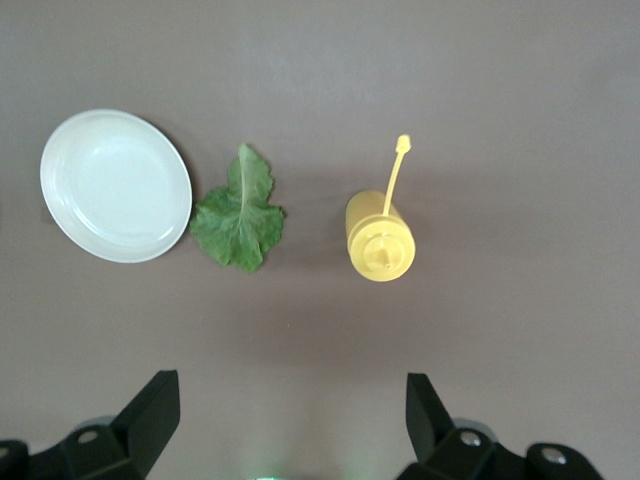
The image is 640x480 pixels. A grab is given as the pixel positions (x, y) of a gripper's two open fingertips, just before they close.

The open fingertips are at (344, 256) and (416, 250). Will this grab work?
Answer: Yes

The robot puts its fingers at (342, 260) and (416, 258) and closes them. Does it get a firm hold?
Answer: Yes

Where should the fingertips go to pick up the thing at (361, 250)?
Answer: [[336, 241], [423, 237]]

